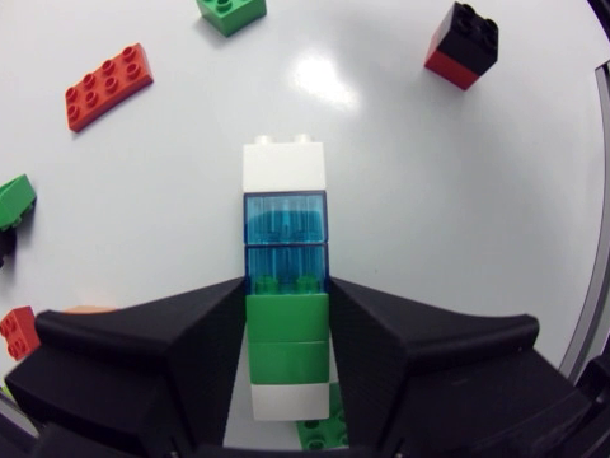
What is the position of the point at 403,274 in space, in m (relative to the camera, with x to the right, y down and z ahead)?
(0.050, 0.023, 0.140)

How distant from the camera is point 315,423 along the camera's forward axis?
0.118 meters

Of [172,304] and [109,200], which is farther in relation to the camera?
[109,200]

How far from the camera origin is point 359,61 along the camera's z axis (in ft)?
0.469

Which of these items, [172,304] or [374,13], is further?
[374,13]

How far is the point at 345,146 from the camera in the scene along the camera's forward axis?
14.1 cm

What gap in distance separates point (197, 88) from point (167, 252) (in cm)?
9.1

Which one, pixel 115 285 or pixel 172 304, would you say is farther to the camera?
pixel 115 285

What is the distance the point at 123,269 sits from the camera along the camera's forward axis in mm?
134

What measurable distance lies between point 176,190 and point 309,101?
0.084m

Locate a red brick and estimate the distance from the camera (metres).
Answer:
(108, 87), 0.124 metres

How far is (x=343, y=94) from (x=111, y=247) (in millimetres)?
153

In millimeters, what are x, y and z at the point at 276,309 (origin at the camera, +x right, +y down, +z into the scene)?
(-10, 30, 104)

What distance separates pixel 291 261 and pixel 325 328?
0.094 ft

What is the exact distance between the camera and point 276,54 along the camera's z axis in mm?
141

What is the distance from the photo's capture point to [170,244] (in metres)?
0.135

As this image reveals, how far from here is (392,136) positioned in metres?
0.142

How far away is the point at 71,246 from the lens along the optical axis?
5.21 inches
